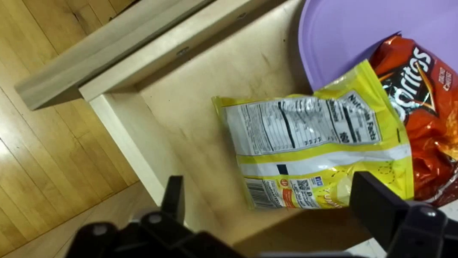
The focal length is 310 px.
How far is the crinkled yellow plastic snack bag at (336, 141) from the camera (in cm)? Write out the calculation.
Physical size ≈ 14.1 cm
Opposite edges: (239, 165), (403, 126)
Apparent size = √((403 − 239)² + (165 − 126)²) = 169 px
Depth = focal length × physical size ÷ apparent size = 310 × 14.1 ÷ 169 = 25.9 cm
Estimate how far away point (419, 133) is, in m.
0.237
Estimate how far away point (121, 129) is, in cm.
24.5
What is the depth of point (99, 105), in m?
0.234
